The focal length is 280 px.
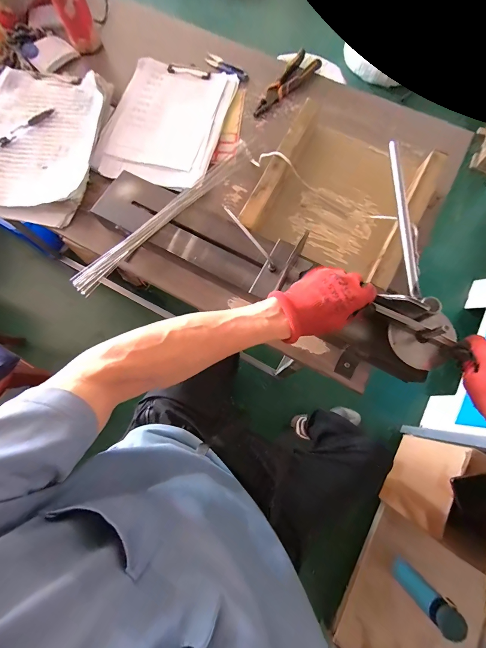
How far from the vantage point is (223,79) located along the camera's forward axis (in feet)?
1.935

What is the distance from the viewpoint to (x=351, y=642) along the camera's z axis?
2.602 ft

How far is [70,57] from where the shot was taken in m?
0.600

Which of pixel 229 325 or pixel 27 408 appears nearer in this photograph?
pixel 27 408

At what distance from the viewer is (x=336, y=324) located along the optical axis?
0.360 m

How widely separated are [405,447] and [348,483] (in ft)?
0.766

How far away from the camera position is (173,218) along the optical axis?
18.67 inches

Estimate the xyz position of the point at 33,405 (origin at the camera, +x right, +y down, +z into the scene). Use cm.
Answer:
(-17.4, 6.7, 23.2)

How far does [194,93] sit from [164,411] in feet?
2.107

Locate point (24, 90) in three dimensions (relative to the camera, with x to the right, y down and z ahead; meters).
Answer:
(-0.422, -0.449, 0.541)

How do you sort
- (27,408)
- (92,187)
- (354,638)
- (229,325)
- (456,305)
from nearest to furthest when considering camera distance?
(27,408) < (229,325) < (92,187) < (354,638) < (456,305)

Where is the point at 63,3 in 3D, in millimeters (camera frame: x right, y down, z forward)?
(-338, -605, 529)

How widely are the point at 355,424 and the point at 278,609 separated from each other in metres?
0.853

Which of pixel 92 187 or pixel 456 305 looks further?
pixel 456 305

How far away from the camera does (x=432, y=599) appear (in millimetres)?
683

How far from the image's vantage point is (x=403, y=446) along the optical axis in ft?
2.959

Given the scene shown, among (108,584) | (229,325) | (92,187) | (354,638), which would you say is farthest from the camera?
(354,638)

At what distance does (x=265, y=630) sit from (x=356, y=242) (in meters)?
0.519

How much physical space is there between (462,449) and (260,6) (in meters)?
2.290

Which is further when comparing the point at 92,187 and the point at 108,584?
the point at 92,187

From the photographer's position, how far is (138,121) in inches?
21.98

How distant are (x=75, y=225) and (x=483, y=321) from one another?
1.304 metres

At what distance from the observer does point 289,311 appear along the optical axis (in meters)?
0.350
